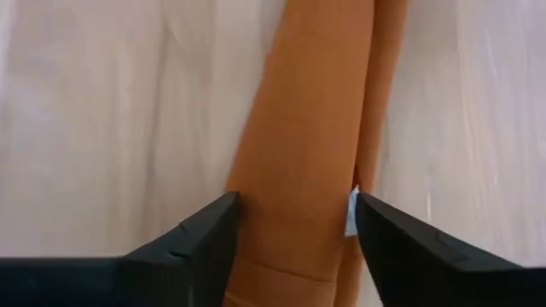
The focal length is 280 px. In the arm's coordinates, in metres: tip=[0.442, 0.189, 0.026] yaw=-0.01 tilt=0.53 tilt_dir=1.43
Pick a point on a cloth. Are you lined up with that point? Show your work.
Cloth: at (311, 139)
Going straight down, the gripper lands at: (296, 200)
Error right in the picture ~ 0.008 m
Error up in the picture ~ 0.028 m
Picture right, in the arm's axes = (cos(yaw), sin(yaw)) = (cos(-0.01), sin(-0.01)) = (1.000, -0.010)
Picture up, in the arm's axes = (-sin(yaw), cos(yaw)) = (0.010, 1.000)
Move = error right * picture right + error up * picture up = 0.008 * (1.000, -0.010) + 0.028 * (0.010, 1.000) = (0.008, 0.028) m
Goal = tip + move = (0.442, 0.189) + (0.008, 0.028) = (0.450, 0.217) m
Distance to move = sqrt(0.008**2 + 0.028**2) = 0.029 m
Lined up (within 0.02 m)? 0.029 >= 0.02, so no
